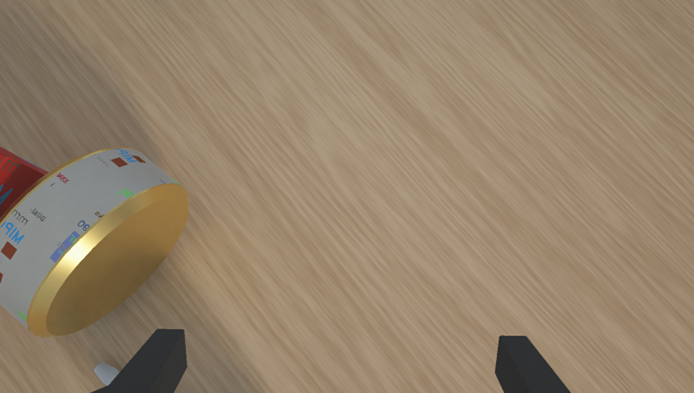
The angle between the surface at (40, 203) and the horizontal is 7°.
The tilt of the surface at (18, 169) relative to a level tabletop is 90°.
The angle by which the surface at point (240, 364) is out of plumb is 90°.
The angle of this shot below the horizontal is 76°.
